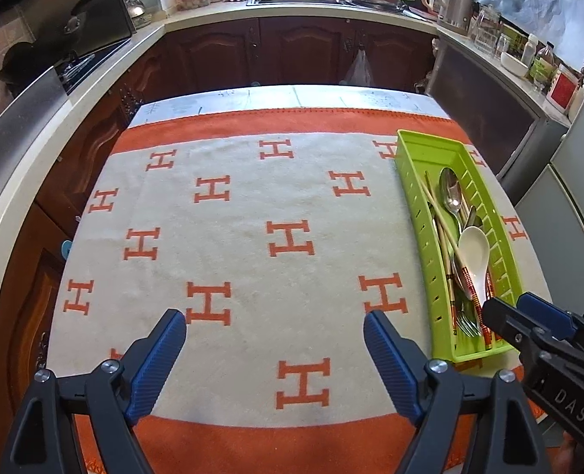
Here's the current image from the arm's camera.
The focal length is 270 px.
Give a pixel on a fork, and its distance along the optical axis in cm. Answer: 466,322, 23 cm
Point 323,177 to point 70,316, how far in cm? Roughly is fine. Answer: About 36 cm
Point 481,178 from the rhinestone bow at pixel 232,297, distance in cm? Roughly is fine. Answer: No rhinestone bow visible
